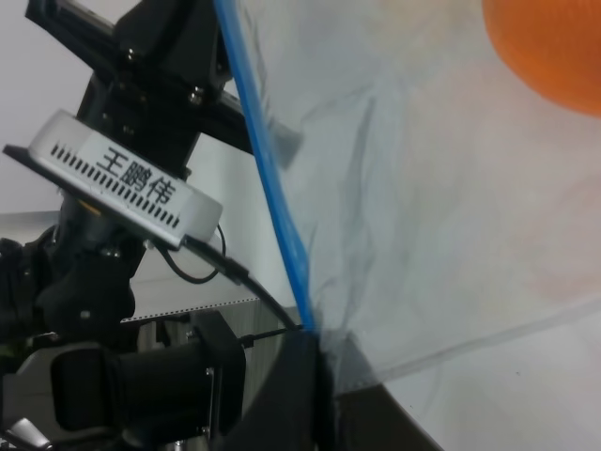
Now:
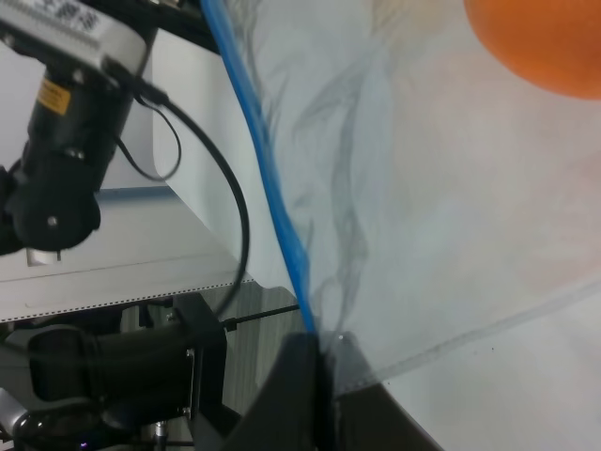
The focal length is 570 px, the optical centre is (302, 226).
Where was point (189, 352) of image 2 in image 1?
[208, 371]
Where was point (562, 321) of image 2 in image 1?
[587, 340]
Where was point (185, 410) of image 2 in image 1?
[204, 429]
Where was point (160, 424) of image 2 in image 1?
[179, 443]
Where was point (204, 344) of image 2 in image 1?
[223, 362]
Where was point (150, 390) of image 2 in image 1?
[170, 409]
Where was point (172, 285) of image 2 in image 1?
[189, 301]
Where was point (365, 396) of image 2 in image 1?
on the gripper
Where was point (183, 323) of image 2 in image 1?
[202, 341]
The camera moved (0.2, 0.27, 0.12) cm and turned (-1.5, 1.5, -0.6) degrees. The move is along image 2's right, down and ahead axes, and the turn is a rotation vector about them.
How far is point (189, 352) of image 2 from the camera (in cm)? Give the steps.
In image 1: (208, 371)
Lens distortion: small
With the camera's turn undone = (208, 371) rotated by (1.5, -1.5, 0.6) degrees = (192, 355)
Shift in x = 192 - 189 = 3 px, too small to triangulate
Depth ≈ 54.7 cm
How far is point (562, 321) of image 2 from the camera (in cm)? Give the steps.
In image 1: (587, 340)
Lens distortion: small
With the camera's turn undone = (587, 340) rotated by (1.5, -1.5, 0.6) degrees = (566, 326)
Shift in y = 326 - 321 = 5 px, too small to triangulate
Depth ≈ 26.0 cm
